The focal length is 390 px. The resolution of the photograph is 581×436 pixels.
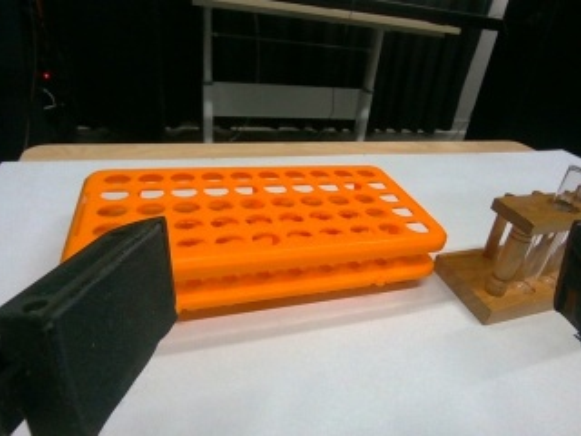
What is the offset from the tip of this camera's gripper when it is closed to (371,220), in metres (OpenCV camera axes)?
(0.038, -0.005, 0.172)

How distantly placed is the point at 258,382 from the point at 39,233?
8.27 inches

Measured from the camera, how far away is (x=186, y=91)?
6.836ft

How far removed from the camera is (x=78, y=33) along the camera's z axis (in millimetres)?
1682

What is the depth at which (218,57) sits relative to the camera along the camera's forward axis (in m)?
1.918

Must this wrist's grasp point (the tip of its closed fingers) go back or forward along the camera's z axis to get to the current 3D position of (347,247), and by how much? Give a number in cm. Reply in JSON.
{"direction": "forward", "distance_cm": 14.2}

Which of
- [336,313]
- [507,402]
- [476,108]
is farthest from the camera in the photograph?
[476,108]

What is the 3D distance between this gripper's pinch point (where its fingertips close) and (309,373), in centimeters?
13.8

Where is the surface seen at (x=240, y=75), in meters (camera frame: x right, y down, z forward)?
(-0.245, -0.712, 1.992)

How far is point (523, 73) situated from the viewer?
51.97 inches

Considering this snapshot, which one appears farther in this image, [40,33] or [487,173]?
[40,33]

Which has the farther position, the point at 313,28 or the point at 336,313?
the point at 313,28

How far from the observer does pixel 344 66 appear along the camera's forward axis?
2133mm

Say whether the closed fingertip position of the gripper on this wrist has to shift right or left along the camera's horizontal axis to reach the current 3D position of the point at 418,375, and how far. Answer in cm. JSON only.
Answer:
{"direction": "right", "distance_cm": 5.5}

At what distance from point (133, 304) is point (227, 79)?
2.062 meters

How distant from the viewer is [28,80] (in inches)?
47.40

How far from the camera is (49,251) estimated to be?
293 mm

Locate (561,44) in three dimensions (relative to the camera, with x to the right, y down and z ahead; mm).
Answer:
(859, -550, 1165)

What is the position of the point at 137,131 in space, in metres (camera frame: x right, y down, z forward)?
(-0.652, -0.370, 1.744)

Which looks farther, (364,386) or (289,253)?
(289,253)

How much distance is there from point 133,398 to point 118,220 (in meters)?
0.106

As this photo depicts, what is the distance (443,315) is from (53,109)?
1749mm

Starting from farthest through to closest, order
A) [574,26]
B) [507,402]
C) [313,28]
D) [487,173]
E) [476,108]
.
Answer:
[313,28]
[476,108]
[574,26]
[487,173]
[507,402]

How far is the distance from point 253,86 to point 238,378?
166.1cm

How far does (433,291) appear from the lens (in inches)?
11.57

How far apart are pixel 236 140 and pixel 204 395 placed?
1.966 m

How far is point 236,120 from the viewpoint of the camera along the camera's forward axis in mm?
2211
